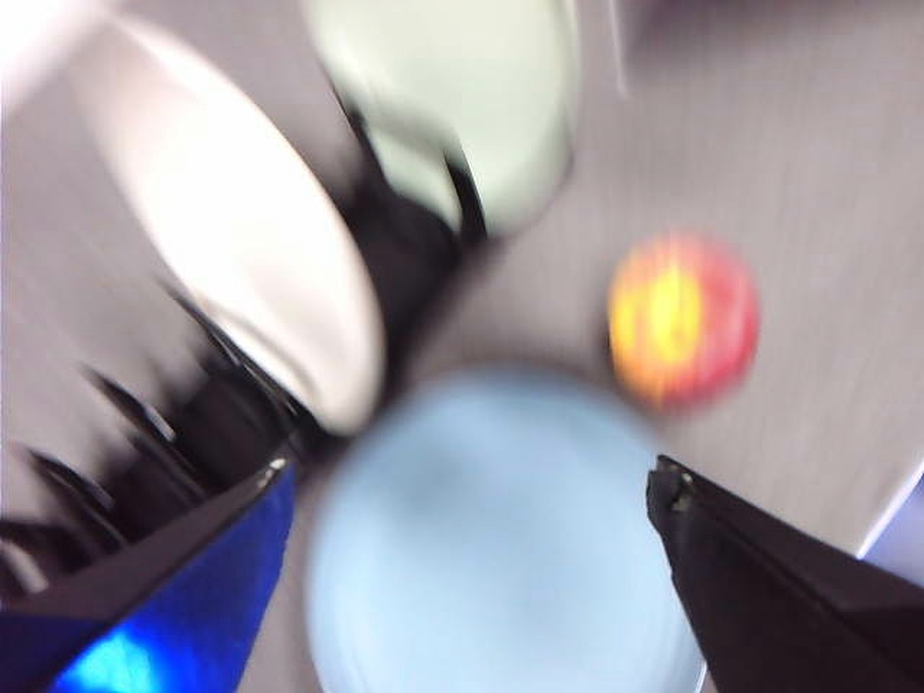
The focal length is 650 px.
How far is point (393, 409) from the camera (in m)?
0.386
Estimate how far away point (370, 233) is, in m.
0.398
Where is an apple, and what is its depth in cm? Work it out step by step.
Position in the image: (682, 319)
Edge pixels: (608, 326), (759, 315)
Apparent size = sqrt((759 - 608)^2 + (326 - 315)^2) = 151 px
Physical size ≈ 6.3 cm
Depth = focal length * physical size / apparent size = 650 * 6.3 / 151 = 27.1 cm
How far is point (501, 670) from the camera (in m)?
0.309
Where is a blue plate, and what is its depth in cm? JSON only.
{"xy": [491, 565], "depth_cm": 32.7}
